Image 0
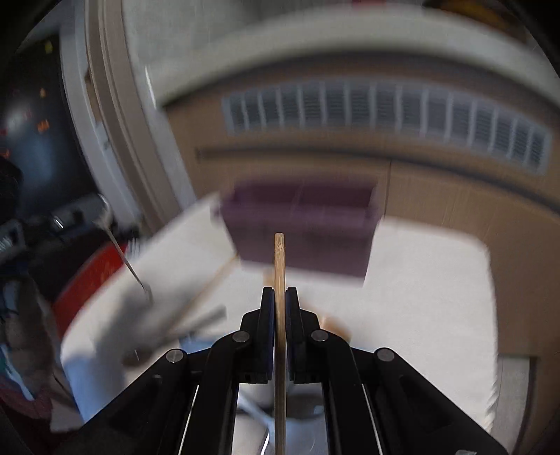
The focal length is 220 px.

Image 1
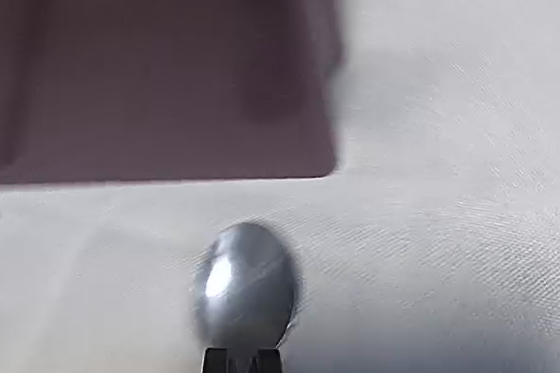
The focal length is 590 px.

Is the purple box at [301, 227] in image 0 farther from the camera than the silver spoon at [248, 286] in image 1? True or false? true
